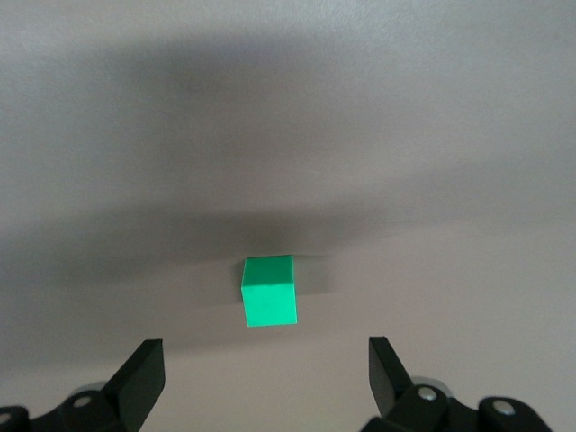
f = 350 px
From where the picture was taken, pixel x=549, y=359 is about 321 millimeters away.
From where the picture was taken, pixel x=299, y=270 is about 269 millimeters away.
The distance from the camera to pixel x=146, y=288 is 275 millimeters.
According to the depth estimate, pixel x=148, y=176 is 232 millimeters from the camera.
